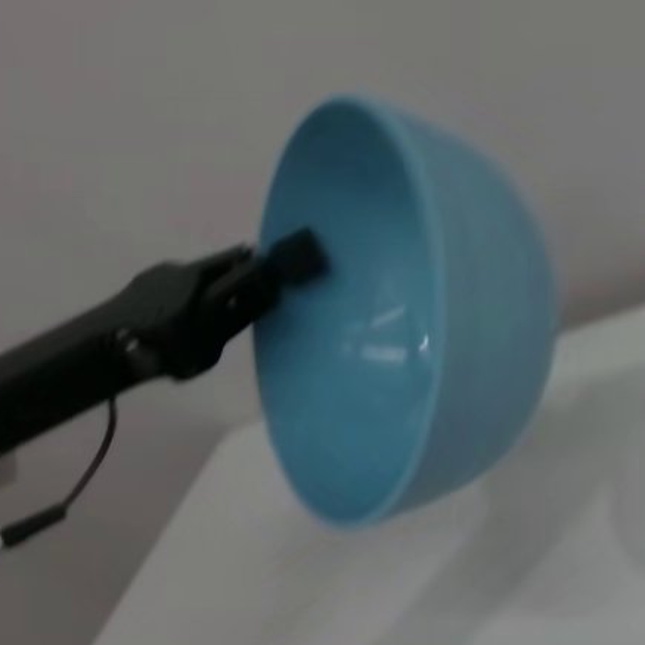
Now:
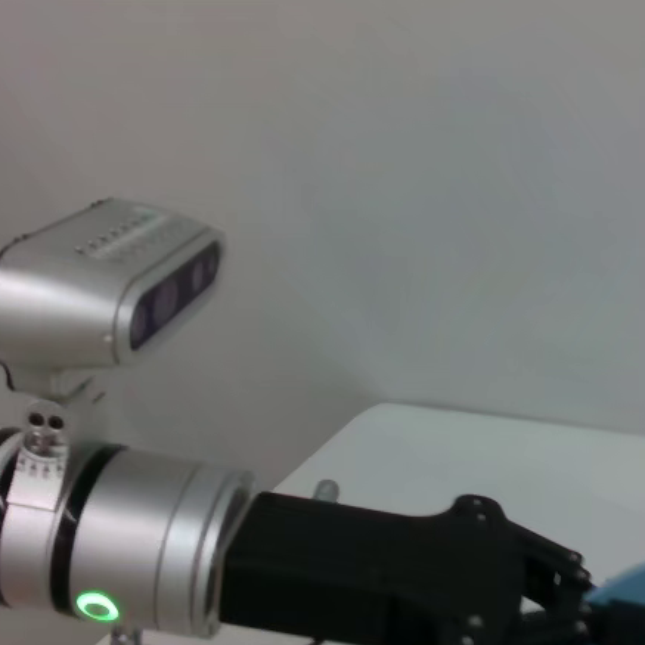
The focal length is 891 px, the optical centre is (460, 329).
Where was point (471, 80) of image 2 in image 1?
[172, 75]
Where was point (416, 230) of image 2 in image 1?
[186, 233]
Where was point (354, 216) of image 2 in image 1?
[125, 242]
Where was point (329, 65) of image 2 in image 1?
[41, 108]
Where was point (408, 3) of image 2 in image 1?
[86, 25]
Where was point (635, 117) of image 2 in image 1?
[324, 58]
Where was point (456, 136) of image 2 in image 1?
[182, 132]
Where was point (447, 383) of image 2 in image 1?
hidden
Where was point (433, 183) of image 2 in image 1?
[181, 184]
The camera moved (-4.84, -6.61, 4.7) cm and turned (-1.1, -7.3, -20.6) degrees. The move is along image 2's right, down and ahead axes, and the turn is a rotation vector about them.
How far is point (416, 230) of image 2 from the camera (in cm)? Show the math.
In image 1: (186, 233)
Lens distortion: small
With the camera's turn undone = (186, 233) rotated by (1.1, 7.3, 20.6) degrees = (356, 151)
Shift in y = 151 − 230 = -79 px
Pixels from centre = 151 − 329 = -178 px
Depth = (focal length × move down − pixels from centre × move ahead) ÷ shift = (891 × (-6.61) − (-178) × 4.7) ÷ (-79) = (-5889.51 − (-836.6)) ÷ (-79) = -5052.91 ÷ (-79) = 64.0 cm
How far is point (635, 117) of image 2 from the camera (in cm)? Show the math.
In image 1: (324, 58)
Lens distortion: small
With the camera's turn undone = (324, 58) rotated by (1.1, 7.3, 20.6) degrees = (543, 30)
Shift in x = 543 − 635 = -92 px
Pixels from centre = 543 − 460 = 83 px
Depth = (focal length × move right − pixels from centre × move ahead) ÷ shift = (891 × (-4.84) − 83 × 4.7) ÷ (-92) = (-4312.44 − 390.1) ÷ (-92) = -4702.54 ÷ (-92) = 51.1 cm
